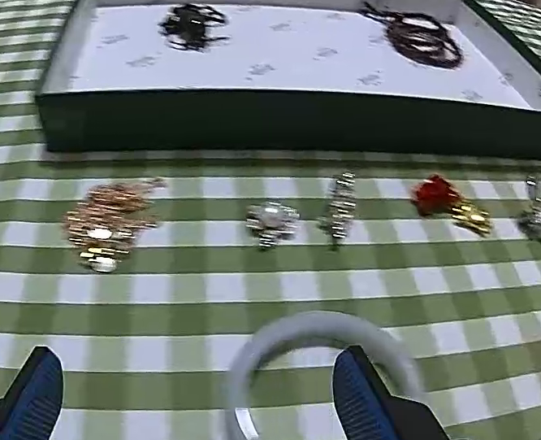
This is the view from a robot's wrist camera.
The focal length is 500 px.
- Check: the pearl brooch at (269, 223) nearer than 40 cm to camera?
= yes
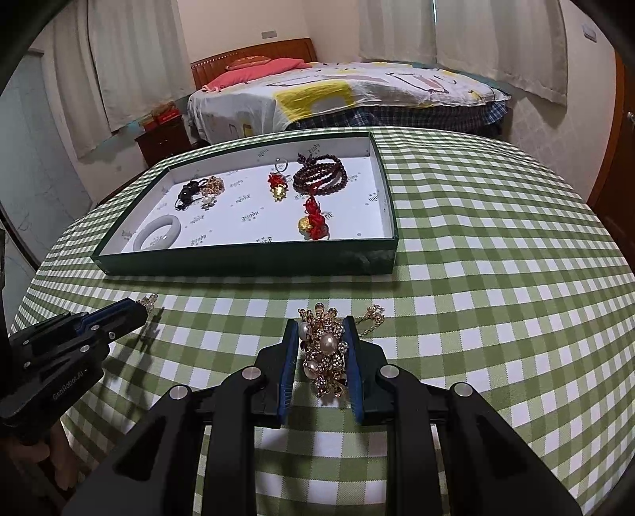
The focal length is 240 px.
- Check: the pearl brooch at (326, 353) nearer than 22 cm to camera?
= yes
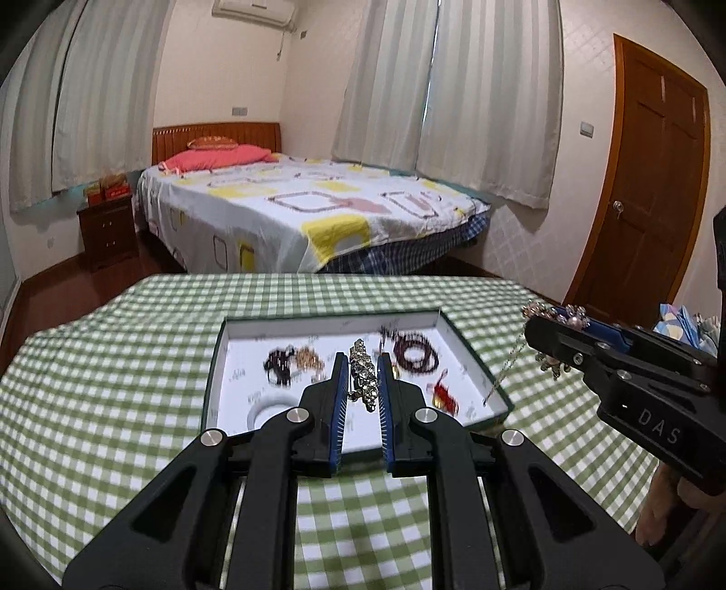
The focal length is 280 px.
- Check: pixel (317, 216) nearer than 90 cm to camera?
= yes
